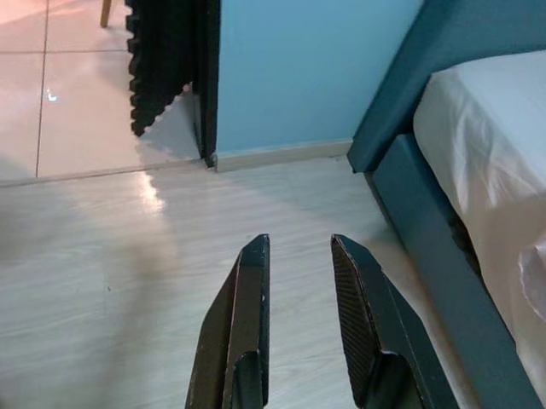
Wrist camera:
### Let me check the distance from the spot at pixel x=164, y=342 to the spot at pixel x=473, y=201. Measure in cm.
72.5 cm

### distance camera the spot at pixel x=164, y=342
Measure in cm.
78.3 cm

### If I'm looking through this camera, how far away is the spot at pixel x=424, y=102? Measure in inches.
31.2 in

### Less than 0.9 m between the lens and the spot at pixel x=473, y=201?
yes

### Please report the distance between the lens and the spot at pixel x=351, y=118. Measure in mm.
961 mm

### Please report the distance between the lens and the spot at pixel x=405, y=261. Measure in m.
0.951 m

